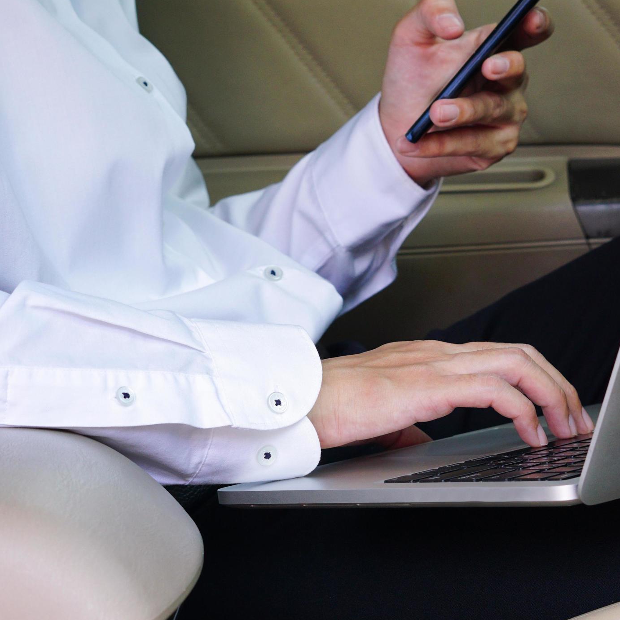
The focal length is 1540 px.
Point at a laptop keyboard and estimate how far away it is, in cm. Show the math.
Position in the image: (513, 464)
Edge pixels: (386, 480), (584, 456)
Span in the image = sqrt((584 - 386)^2 + (480 - 456)^2) = 199 px
Actual span: about 9.4 cm
Distance = focal length * actual span / span in the image = 1540 * 9.4 / 199 = 72.7 cm
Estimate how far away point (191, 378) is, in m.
0.73
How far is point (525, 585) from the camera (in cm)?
74.0
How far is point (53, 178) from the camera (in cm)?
84.0
